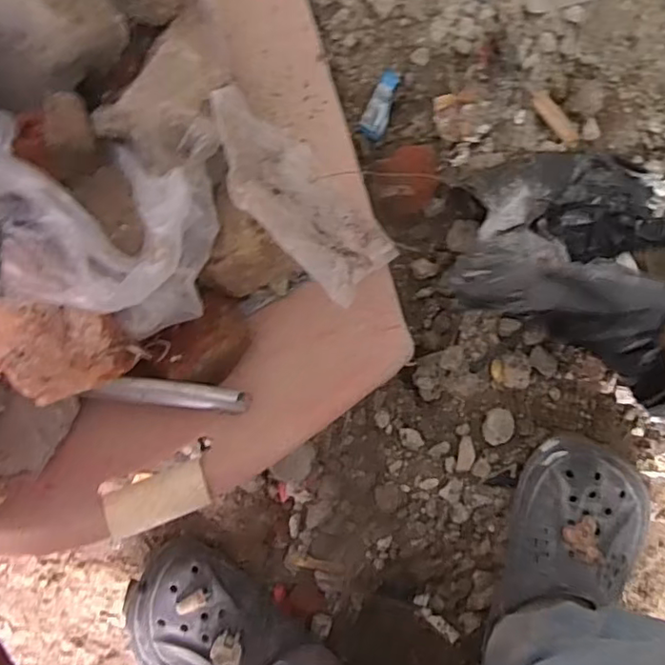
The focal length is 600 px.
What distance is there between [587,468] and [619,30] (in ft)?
1.156

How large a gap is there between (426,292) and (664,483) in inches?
10.91

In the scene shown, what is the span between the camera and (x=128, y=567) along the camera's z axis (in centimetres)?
54.4

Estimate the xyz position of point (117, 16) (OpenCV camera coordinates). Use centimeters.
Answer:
(-13.0, -19.1, 36.1)

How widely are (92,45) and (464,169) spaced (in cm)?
28.4

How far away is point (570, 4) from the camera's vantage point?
45.2cm

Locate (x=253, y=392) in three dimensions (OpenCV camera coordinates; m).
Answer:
(-0.060, 0.046, 0.456)

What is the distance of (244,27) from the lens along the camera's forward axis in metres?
0.445

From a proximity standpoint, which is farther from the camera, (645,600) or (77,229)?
(645,600)

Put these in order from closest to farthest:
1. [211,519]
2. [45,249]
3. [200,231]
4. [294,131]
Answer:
[45,249]
[200,231]
[294,131]
[211,519]

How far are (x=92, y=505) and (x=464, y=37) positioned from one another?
0.432m

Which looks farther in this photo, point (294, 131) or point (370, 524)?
point (370, 524)

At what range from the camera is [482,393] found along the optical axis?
521mm

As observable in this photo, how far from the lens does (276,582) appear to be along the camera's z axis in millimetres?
540

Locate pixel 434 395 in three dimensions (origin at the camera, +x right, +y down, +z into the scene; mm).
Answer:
(87, 54, 506)

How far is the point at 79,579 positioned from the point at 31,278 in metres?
0.338

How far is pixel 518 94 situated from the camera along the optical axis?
0.472 meters

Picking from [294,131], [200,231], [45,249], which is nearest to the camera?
[45,249]

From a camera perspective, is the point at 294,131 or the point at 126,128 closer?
the point at 126,128

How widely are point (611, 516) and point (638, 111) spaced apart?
0.333m

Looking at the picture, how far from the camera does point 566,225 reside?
18.72 inches

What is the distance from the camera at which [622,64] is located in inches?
19.31

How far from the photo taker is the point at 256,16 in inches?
17.36
